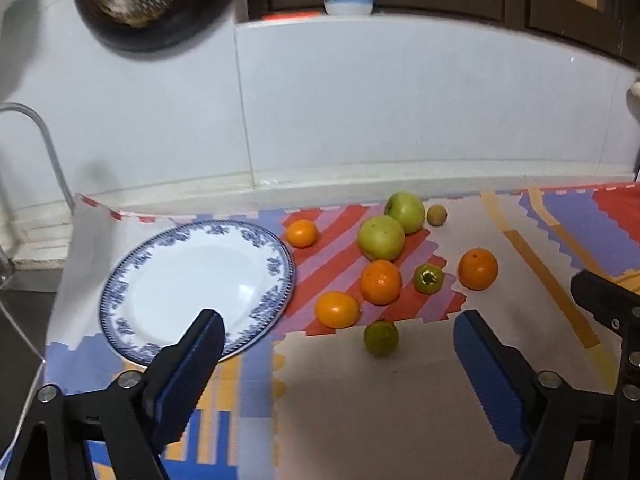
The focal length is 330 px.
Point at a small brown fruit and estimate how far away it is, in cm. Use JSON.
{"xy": [437, 216], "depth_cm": 39.1}
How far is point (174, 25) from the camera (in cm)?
26.6
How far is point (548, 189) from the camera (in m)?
0.44
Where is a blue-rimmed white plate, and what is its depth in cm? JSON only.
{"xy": [130, 289], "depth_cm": 30.5}
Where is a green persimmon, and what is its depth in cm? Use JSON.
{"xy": [428, 279], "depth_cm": 29.4}
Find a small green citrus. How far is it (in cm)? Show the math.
Pixel: (380, 339)
Endpoints: (362, 339), (399, 339)
Apparent size = 399 - 362 = 37 px
Physical size ≈ 2.9 cm
Distance = focal length · physical size / apparent size = 330 · 2.9 / 37 = 25.9 cm
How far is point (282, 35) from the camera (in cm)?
31.4
